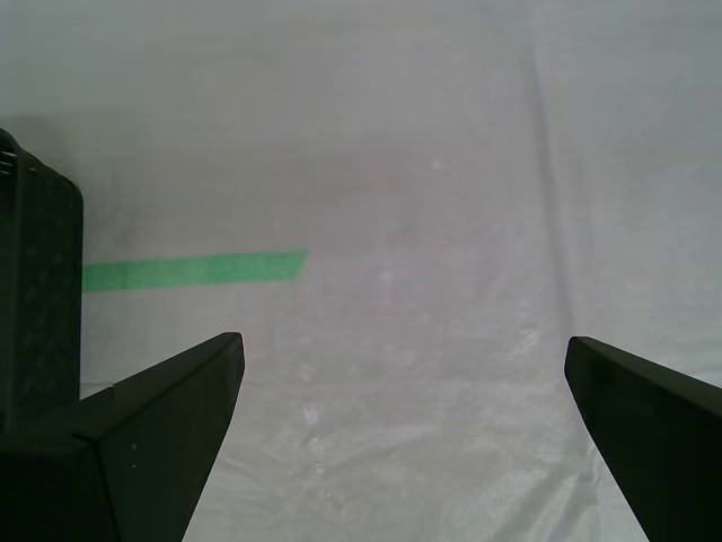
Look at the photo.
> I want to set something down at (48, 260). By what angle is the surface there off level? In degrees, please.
86
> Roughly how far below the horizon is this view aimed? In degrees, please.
80
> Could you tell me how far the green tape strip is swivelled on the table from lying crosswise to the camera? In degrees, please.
3
